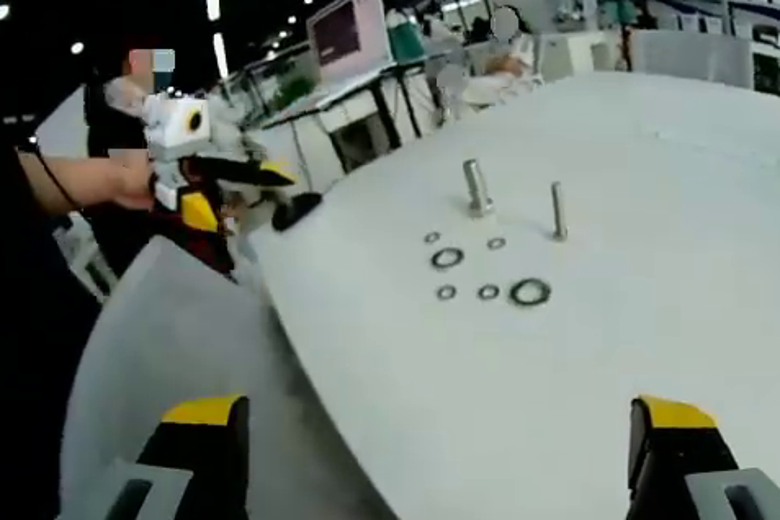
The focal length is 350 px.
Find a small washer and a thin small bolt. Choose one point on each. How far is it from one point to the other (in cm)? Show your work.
Small washer: at (532, 283), depth ≈ 28.9 cm
Thin small bolt: at (558, 187), depth ≈ 30.2 cm
Difference in the image plane ≈ 9.3 cm
Depth difference = 30.2 - 28.9 = 1.3 cm
Total distance = sqrt(difference in the image plane^2 + depth difference^2) = sqrt(9.3^2 + 1.3^2) = 9.4 cm
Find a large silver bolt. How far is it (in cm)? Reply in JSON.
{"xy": [481, 203], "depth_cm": 40.3}
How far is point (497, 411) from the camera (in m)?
0.202
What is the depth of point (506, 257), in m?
0.328
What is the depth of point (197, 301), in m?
0.312
